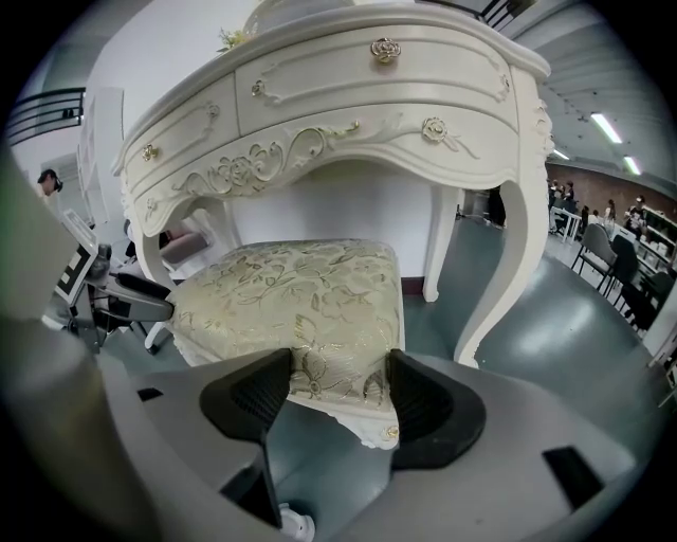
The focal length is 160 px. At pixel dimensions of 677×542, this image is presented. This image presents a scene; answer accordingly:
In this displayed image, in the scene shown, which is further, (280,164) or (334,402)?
(280,164)

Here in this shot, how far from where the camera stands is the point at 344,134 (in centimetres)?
14.6

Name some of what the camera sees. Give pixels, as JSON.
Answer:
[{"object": "dressing table", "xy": [349, 96]}]

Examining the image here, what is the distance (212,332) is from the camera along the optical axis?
103mm

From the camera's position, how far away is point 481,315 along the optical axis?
10.84 inches

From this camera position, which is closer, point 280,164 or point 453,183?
point 453,183

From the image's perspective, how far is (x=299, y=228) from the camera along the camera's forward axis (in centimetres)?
65.2

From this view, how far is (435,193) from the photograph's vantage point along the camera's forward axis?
479 millimetres

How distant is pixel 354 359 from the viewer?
0.282ft

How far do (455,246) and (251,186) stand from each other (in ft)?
4.78

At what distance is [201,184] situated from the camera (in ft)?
0.62

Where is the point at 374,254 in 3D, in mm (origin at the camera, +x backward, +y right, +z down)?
(-158, 37, -18)

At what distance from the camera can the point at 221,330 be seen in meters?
0.10

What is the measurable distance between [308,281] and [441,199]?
0.54 metres

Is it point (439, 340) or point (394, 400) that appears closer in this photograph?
point (394, 400)

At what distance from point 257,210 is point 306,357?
70.8 centimetres

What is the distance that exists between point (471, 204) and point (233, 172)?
408.4 centimetres

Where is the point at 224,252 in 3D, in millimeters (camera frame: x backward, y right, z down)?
(-656, -531, -95)
